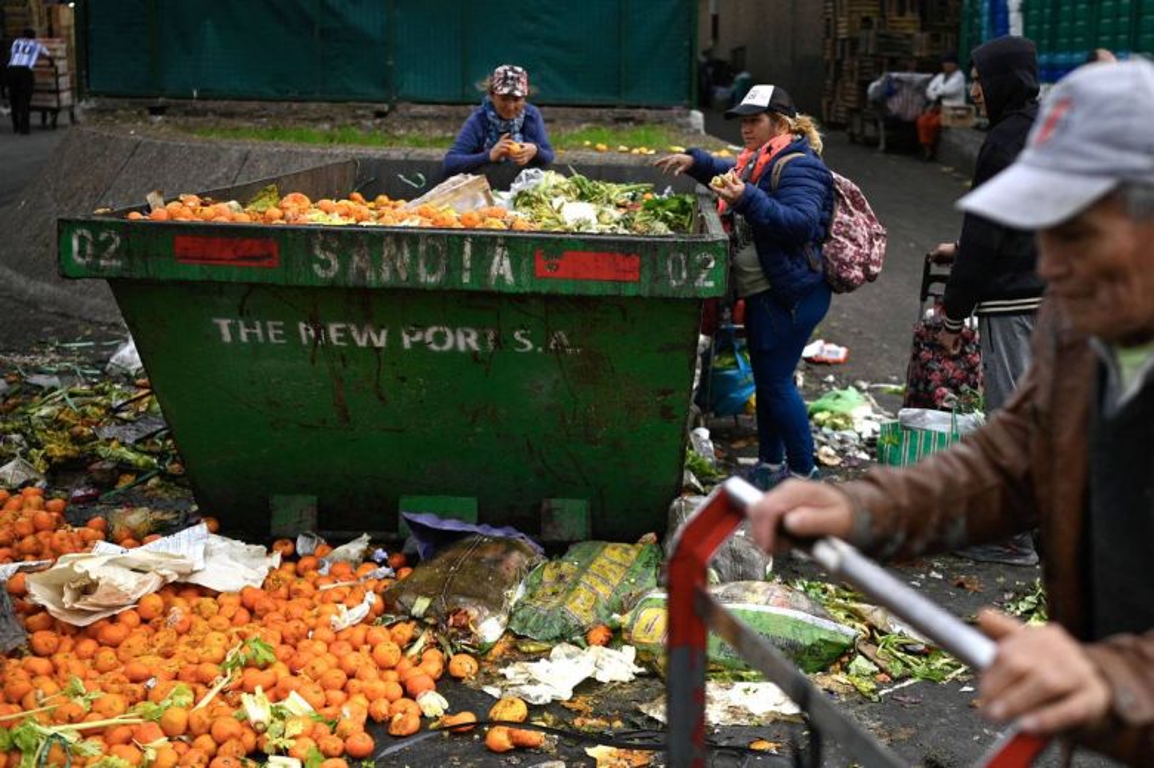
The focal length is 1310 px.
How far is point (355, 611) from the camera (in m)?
4.820
